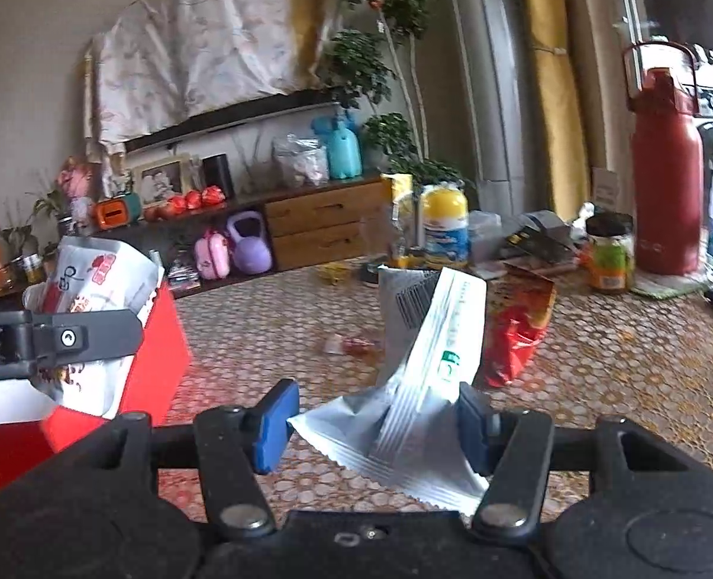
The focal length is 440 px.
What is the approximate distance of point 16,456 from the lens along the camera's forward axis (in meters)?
0.22

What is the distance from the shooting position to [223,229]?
183.6 cm

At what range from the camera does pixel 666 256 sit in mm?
450

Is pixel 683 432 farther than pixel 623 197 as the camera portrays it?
No

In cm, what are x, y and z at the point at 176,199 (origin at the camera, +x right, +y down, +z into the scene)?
(-78.9, -38.9, 178.7)

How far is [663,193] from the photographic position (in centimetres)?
43.3

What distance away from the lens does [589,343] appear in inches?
14.74

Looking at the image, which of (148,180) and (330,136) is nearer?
(330,136)

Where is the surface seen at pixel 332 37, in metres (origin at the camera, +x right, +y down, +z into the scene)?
(-0.110, -1.064, 1.651)

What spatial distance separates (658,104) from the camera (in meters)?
0.40

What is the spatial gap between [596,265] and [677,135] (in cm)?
19.6

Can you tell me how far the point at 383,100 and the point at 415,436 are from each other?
1865 mm

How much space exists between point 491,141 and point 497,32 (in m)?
0.45

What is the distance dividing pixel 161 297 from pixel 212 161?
162.8 cm

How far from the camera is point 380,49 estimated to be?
1661 millimetres

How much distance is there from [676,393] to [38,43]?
2.74m

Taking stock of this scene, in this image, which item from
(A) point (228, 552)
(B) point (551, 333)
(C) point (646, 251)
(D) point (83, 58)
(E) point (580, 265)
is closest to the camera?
(A) point (228, 552)

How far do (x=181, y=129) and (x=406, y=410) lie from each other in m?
2.04

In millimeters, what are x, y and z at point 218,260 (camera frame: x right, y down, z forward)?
(-583, -121, 1796)

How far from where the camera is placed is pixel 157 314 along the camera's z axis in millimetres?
408

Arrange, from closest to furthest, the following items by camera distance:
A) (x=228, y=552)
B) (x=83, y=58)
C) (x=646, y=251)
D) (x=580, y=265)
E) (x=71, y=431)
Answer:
(x=228, y=552) < (x=71, y=431) < (x=646, y=251) < (x=580, y=265) < (x=83, y=58)

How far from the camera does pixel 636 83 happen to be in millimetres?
1181

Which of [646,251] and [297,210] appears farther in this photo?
[297,210]
